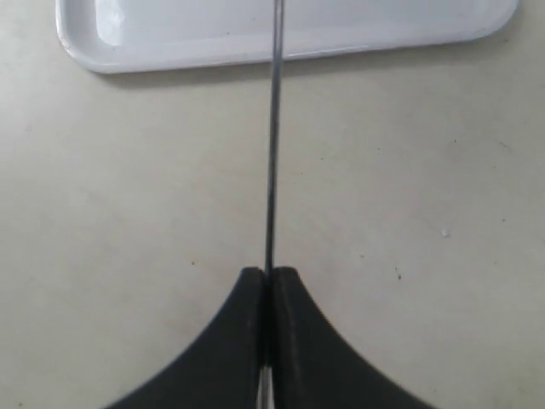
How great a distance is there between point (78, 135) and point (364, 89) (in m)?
0.166

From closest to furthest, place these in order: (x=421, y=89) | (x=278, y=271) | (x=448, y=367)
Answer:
(x=278, y=271) → (x=448, y=367) → (x=421, y=89)

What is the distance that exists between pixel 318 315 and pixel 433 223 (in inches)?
6.26

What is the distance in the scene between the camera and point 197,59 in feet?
0.785

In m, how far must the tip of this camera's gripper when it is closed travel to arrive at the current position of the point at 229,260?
0.113

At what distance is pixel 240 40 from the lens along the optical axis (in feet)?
0.801

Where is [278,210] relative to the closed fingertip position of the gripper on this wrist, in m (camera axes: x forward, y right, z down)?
(0.113, 0.004, -0.019)

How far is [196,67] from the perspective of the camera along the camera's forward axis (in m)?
0.246

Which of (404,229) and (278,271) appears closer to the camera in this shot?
(278,271)

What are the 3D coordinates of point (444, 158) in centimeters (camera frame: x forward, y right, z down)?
(23.4, 9.6, -1.6)

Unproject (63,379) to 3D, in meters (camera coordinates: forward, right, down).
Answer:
(0.225, -0.110, 0.102)

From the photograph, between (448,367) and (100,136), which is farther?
(100,136)

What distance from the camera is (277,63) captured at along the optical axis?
0.243m

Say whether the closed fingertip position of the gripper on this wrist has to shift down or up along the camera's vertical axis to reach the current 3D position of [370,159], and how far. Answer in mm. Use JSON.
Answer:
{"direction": "up", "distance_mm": 47}

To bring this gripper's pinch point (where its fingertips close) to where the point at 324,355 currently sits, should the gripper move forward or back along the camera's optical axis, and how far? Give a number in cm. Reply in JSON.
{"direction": "back", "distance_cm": 4.5}

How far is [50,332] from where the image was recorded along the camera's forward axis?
22.8 cm

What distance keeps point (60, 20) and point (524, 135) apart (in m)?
0.270

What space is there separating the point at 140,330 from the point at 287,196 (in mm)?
107

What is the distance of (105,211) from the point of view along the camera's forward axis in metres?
0.236

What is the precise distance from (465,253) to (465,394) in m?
0.071

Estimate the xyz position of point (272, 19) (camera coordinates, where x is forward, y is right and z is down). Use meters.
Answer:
(0.248, 0.000, -0.099)

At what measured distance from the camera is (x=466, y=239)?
0.228m

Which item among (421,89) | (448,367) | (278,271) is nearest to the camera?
(278,271)

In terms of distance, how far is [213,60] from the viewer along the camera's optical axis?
0.238 meters

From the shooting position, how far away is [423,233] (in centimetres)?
22.9

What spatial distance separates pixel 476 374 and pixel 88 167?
9.31 inches
